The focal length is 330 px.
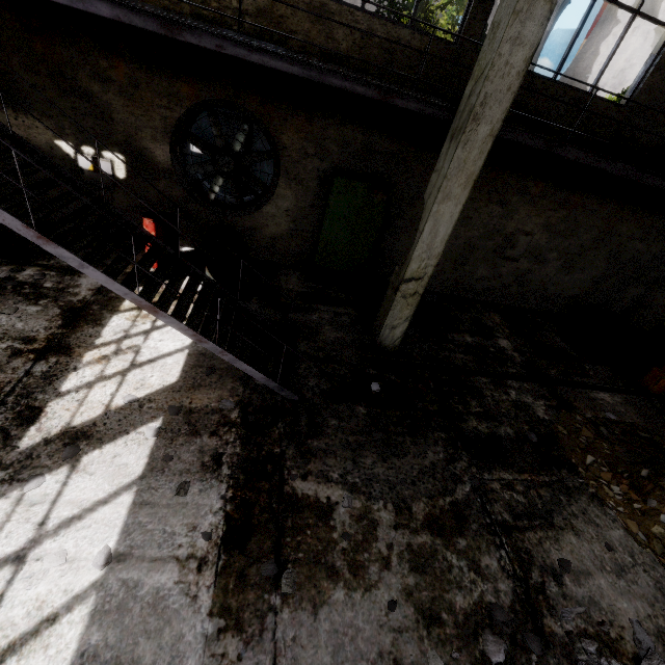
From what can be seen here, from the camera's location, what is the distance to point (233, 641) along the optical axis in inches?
109

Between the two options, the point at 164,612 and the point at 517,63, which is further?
the point at 517,63

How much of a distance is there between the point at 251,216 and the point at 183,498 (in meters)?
6.10

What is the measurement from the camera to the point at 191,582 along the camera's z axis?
119 inches

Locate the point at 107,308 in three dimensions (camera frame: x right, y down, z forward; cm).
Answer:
(-380, -41, 561)

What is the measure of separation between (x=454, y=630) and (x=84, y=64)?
9.76 metres

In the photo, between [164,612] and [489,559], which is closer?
[164,612]

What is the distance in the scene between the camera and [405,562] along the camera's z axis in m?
3.59

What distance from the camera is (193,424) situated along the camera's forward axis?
14.0 ft

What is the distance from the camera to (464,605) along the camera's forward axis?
341cm

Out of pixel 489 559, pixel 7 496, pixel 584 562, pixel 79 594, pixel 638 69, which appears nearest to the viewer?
pixel 79 594

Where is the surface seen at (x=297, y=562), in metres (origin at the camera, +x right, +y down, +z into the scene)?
(-0.35, 2.32, 3.35)

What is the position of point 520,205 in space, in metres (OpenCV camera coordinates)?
(4.60, -3.12, 8.16)

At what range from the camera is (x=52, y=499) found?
3264mm

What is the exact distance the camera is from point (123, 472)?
3.62 m

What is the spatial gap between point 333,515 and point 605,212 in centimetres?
984

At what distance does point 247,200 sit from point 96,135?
3077 mm

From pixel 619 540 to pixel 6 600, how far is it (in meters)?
6.73

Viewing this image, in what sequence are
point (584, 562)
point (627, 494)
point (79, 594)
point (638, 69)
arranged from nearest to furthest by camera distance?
1. point (79, 594)
2. point (584, 562)
3. point (627, 494)
4. point (638, 69)

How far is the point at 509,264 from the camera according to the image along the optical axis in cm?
915

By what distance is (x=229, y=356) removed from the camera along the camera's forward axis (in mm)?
4395

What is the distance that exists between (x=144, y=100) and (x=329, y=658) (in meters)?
8.64

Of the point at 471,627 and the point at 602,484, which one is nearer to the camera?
the point at 471,627
